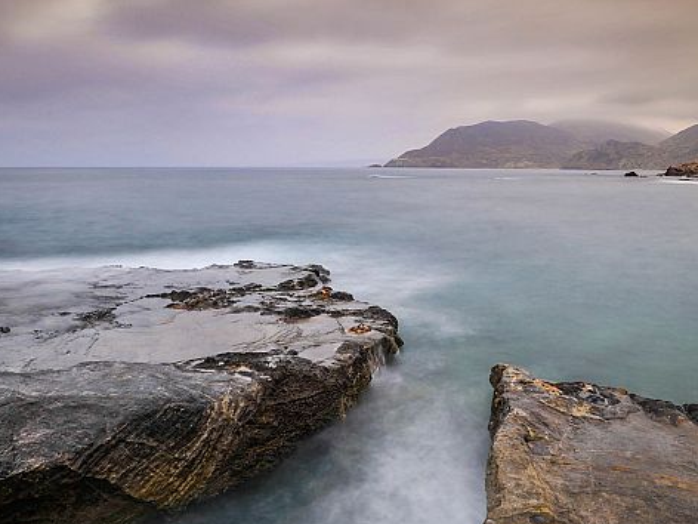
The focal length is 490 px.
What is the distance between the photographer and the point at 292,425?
5.96 metres

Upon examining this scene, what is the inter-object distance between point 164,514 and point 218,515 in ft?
1.52

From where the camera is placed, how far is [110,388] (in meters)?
5.23

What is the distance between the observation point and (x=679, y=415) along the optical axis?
467 cm

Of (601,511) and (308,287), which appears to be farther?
(308,287)

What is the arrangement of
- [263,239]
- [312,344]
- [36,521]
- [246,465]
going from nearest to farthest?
1. [36,521]
2. [246,465]
3. [312,344]
4. [263,239]

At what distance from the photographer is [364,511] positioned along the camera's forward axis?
5090mm

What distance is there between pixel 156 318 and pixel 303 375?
347cm

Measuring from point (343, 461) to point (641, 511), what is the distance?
3.33 m

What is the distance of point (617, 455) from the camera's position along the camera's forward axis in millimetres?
4027

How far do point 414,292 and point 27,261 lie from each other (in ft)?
42.6

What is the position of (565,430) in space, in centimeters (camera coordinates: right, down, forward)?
(212, 163, 456)

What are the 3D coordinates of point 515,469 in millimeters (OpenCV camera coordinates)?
(1362, 1675, 3882)

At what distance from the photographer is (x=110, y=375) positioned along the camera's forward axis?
5597 millimetres

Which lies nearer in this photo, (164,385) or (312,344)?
(164,385)

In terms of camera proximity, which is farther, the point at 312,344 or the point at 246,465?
the point at 312,344

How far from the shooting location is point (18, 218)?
30.3 metres

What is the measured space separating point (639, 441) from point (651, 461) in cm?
37

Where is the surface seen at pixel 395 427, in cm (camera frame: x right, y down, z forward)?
(65, 208, 637)

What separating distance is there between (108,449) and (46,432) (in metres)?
0.50

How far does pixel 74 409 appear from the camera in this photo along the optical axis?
489 centimetres

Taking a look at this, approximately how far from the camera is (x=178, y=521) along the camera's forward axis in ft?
16.7

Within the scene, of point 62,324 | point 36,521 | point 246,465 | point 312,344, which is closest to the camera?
point 36,521
